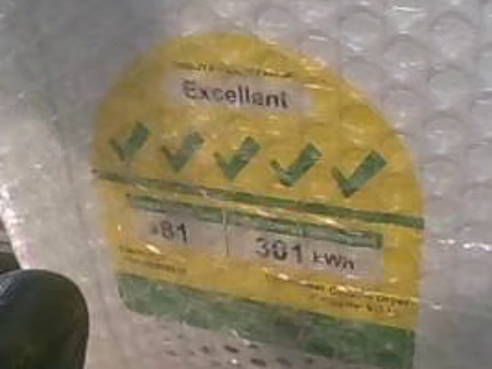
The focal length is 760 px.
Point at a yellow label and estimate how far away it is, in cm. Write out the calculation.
Position in the image: (260, 190)
Edges: (91, 149), (423, 225)
Span in pixels = sqrt((423 - 91)**2 + (225 - 149)**2) = 341 px
True span ~ 8.1 cm
Distance = focal length * true span / span in pixels = 760 * 8.1 / 341 = 18.1 cm
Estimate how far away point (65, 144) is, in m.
0.183
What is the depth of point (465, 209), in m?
0.151
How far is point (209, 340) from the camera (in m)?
0.210
